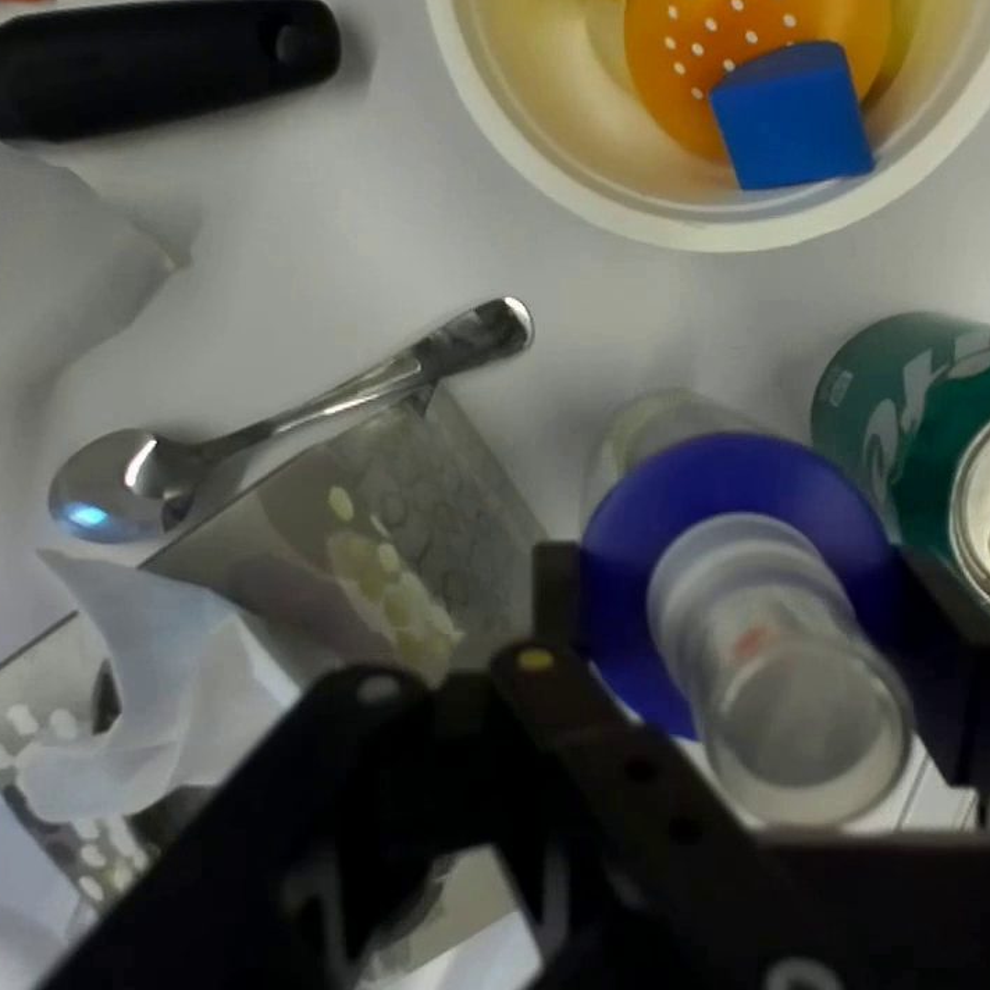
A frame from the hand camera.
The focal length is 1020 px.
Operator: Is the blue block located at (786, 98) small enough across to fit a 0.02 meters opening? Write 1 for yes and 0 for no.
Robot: 0
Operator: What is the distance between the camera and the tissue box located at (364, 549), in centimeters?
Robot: 21.5 centimeters
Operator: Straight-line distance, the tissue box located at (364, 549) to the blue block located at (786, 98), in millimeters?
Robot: 153 millimeters
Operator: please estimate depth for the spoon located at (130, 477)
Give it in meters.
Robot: 0.346 meters
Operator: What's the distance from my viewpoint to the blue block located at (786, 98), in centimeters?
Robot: 25.5 centimeters
